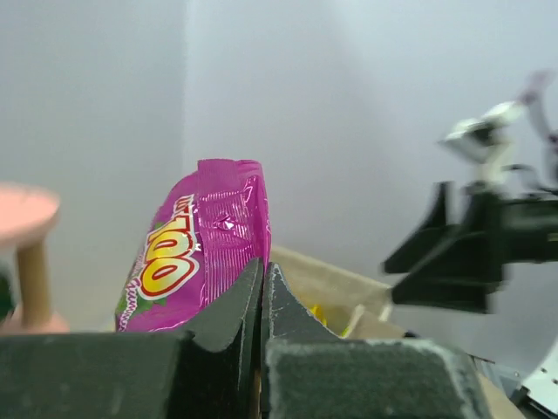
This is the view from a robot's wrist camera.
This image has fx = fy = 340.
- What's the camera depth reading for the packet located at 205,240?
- approx. 15.5 cm
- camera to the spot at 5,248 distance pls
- approx. 29.9 cm
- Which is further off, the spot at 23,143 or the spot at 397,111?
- the spot at 397,111
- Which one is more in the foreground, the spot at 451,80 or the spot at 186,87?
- the spot at 451,80
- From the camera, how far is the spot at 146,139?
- approx. 74.1 cm
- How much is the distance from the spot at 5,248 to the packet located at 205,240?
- approx. 25.8 cm
